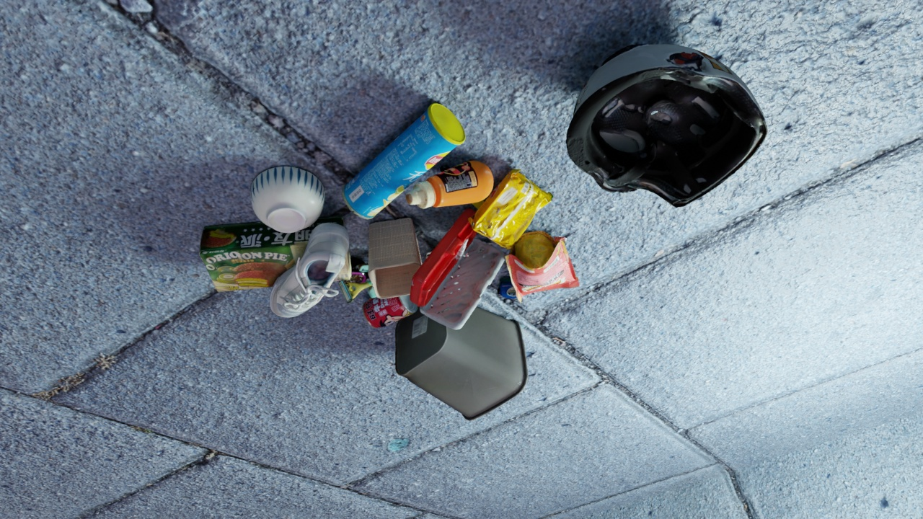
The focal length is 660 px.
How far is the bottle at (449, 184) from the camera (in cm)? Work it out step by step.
Opposite edges: (406, 199), (493, 177)
Real size ~ 14.1 cm
Size in pixels = sqrt((493 - 406)**2 + (199 - 177)**2) = 90 px
Distance from the camera = focal length * real size / size in pixels = 660 * 14.1 / 90 = 103.4 cm
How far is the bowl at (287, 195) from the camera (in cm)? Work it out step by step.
Opposite edges: (251, 199), (324, 199)
Real size ~ 11.7 cm
Size in pixels = 324 - 251 = 73 px
Distance from the camera = focal length * real size / size in pixels = 660 * 11.7 / 73 = 105.8 cm
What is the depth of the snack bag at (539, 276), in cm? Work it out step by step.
Opposite edges: (510, 280), (571, 260)
Real size ~ 12.0 cm
Size in pixels = sqrt((571 - 510)**2 + (280 - 260)**2) = 64 px
Distance from the camera = focal length * real size / size in pixels = 660 * 12.0 / 64 = 123.8 cm
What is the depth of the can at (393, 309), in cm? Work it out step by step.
Opposite edges: (364, 315), (416, 305)
Real size ~ 10.6 cm
Size in pixels = sqrt((416 - 364)**2 + (315 - 305)**2) = 53 px
Distance from the camera = focal length * real size / size in pixels = 660 * 10.6 / 53 = 132.0 cm
